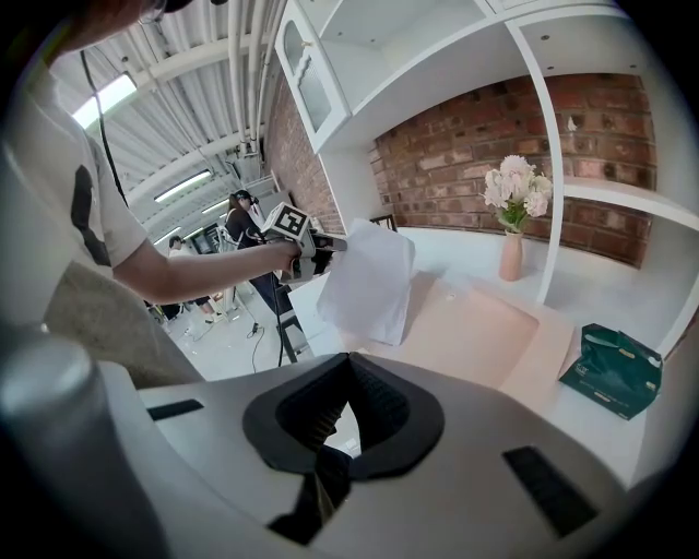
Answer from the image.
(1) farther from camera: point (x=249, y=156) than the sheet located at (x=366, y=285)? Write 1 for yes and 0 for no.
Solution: 1
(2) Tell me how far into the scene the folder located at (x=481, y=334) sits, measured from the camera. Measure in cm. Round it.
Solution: 26
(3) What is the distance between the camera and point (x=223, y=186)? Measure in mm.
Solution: 3276
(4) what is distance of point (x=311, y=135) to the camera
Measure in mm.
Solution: 537
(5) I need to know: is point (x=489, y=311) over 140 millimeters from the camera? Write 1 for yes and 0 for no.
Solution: 1
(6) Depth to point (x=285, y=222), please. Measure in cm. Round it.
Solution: 30
